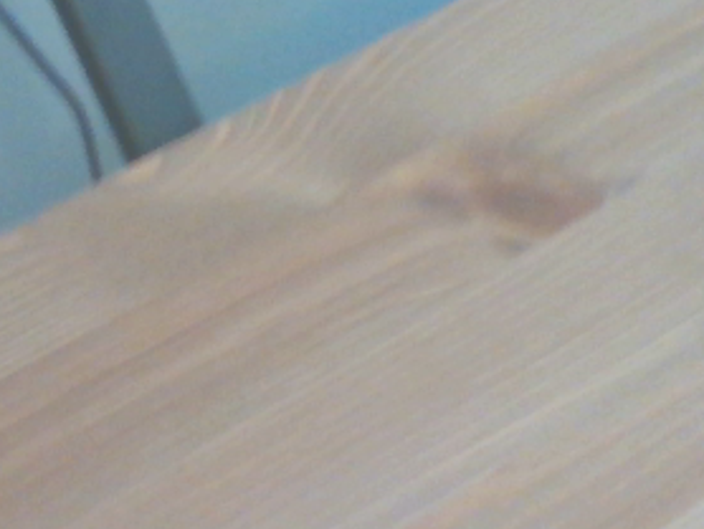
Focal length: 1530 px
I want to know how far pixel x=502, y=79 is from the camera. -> approximately 0.471 metres
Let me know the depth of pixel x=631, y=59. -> approximately 0.480 metres
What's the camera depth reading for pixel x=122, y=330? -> approximately 0.402 metres
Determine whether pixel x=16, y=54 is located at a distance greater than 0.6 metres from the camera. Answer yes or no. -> yes
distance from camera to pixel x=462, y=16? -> approximately 0.487 metres
